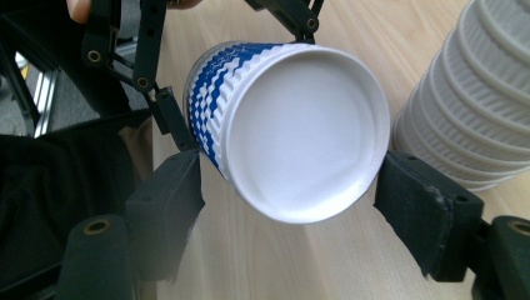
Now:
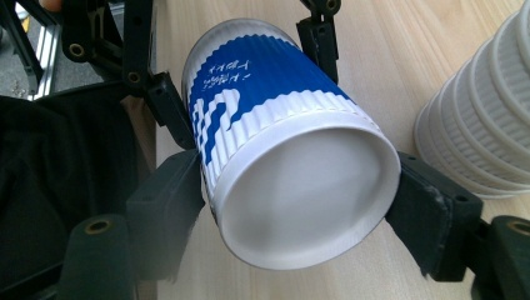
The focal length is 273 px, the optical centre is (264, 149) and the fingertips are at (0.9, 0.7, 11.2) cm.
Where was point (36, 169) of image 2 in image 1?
[37, 199]
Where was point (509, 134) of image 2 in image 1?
[474, 128]
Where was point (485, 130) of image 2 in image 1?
[455, 129]
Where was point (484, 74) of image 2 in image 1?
[440, 76]
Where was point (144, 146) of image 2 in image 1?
[141, 172]
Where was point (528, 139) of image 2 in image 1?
[490, 130]
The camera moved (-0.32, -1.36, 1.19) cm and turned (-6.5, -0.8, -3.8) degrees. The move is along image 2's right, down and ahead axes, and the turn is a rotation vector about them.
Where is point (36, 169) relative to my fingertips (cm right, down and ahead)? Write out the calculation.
Match in image 1: (37, 199)
Lens distortion: small
With the camera's turn undone = (37, 199) rotated by (6.5, 0.8, 3.8) degrees = (44, 153)
Disparity in y = 153 - 169 = -16 px
Pixels from centre = 153 - 149 = 4 px
Depth = (focal length * move down - pixels from centre * move ahead) / disparity = (273 * (-1.36) - 4 * 1.19) / (-16) = (-371.28 - 4.76) / (-16) = -376.04 / (-16) = 23.5 cm
Right of the camera ≈ -19.9 cm
Down from the camera ≈ 1.7 cm
From the fingertips = (right, down, depth) - fingertips = (-19.9, 1.7, 23.5) - (0.9, 0.7, 11.2) = (-20.8, 1.0, 12.3) cm
Between the fingers? no
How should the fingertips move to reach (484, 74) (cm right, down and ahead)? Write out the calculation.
Match in image 1: (440, 76)
Lens distortion: small
With the camera's turn undone = (440, 76) rotated by (6.5, 0.8, 3.8) degrees = (458, 54)
Disparity in x = 458 - 484 = -26 px
Pixels from centre = 458 - 264 = 194 px
Depth = (focal length * move right - pixels from centre * move ahead) / disparity = (273 * (-0.32) - 194 * 1.19) / (-26) = (-87.36 - 230.86) / (-26) = -318.22 / (-26) = 12.2 cm
Right of the camera ≈ 10.0 cm
Down from the camera ≈ -3.4 cm
From the fingertips = (right, down, depth) - fingertips = (10.0, -3.4, 12.2) - (0.9, 0.7, 11.2) = (9.1, -4.1, 1.0) cm
Between the fingers? no
